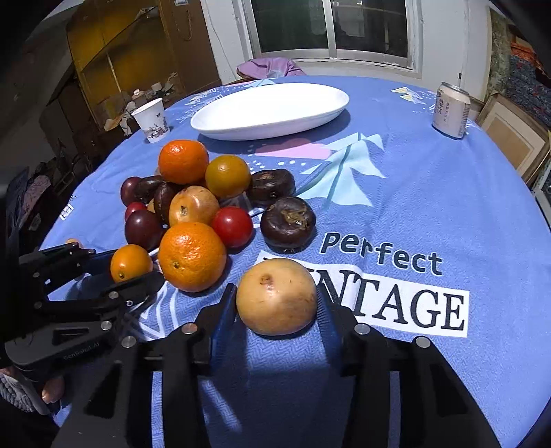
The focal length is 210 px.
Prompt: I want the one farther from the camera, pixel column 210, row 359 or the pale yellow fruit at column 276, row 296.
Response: The pale yellow fruit at column 276, row 296.

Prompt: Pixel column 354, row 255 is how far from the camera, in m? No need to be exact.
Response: Approximately 0.14 meters.

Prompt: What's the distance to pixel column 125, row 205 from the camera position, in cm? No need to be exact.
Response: Approximately 21 centimeters.

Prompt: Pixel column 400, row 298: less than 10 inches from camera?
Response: Yes.

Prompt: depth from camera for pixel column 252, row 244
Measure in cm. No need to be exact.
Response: Approximately 16 centimeters.

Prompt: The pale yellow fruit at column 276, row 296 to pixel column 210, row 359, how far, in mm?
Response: Approximately 45 millimeters.

